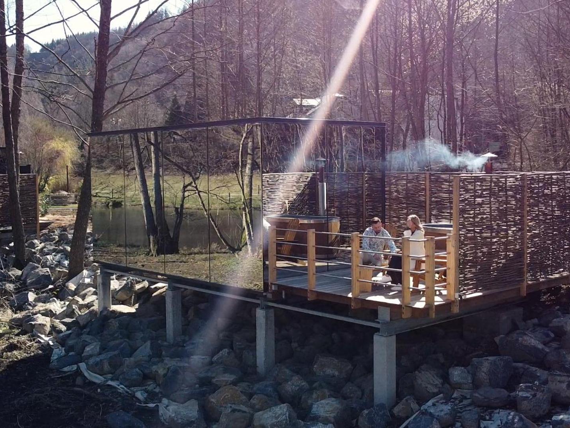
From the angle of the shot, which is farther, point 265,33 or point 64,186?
point 64,186

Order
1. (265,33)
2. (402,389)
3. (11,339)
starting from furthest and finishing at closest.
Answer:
(265,33) → (11,339) → (402,389)

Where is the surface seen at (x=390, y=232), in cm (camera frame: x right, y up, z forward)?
(191, -33, 1249)

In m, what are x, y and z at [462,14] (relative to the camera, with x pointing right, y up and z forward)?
(6.12, 6.89, 23.83)

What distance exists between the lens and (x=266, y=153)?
10.3 m

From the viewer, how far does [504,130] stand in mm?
26795

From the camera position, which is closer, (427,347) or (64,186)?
(427,347)

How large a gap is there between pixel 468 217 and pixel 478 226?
0.25 m

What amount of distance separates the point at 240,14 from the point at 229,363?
15.8 metres

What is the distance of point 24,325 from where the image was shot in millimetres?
14065

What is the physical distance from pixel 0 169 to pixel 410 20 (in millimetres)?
14411

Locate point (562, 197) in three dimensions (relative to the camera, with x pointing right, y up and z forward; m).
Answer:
(4.32, 0.26, 10.77)

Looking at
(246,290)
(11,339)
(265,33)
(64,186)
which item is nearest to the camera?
(246,290)

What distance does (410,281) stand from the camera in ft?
29.1

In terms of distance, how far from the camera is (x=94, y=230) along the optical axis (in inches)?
595

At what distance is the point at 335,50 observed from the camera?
26.7m

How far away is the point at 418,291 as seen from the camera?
9.43m

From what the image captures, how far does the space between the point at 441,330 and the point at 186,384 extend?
4.06 meters

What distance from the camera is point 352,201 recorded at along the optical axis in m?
12.6

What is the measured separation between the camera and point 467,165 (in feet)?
63.6

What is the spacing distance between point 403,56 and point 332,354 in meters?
18.1

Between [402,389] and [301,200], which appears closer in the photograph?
[402,389]

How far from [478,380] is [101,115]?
1126cm
